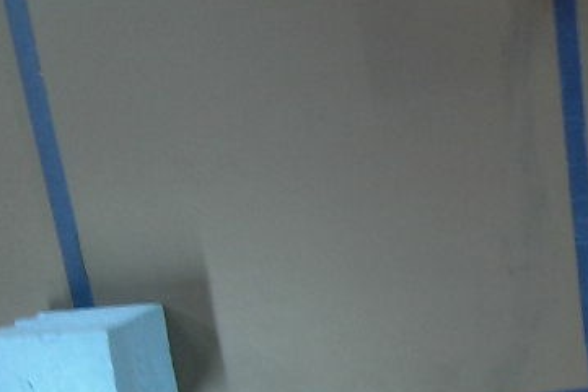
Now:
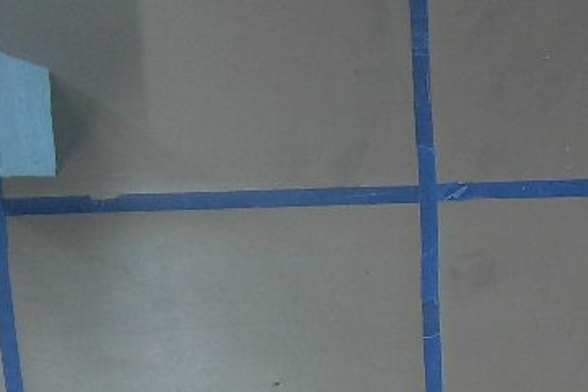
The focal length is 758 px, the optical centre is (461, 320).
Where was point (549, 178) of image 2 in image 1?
out of view
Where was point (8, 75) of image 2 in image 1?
[125, 342]
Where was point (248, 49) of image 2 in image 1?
[383, 258]
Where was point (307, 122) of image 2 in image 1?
[456, 331]
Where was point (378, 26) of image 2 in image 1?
[533, 216]
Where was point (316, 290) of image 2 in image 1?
out of view
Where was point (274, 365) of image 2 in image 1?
out of view
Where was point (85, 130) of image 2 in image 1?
[208, 364]
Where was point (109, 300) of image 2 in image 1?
out of view
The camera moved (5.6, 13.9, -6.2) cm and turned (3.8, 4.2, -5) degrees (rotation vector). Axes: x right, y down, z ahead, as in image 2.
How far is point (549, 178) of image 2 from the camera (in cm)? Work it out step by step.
Match in image 1: out of view, so can't triangulate
Estimated depth ≈ 43.6 cm
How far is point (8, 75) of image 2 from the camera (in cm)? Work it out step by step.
Match in image 1: (125, 342)
Lens distortion: small
With the camera's turn undone = (125, 342) rotated by (-3.8, -4.2, 5) degrees = (52, 361)
Shift in y = 361 − 75 = 286 px
Pixels from centre = 361 − 320 = 41 px
Depth = (focal length × move down − pixels from centre × move ahead) ÷ shift = (758 × 13.9 − 41 × (-6.2)) ÷ 286 = (10536.2 − (-254.2)) ÷ 286 = 10790.4 ÷ 286 = 37.7 cm
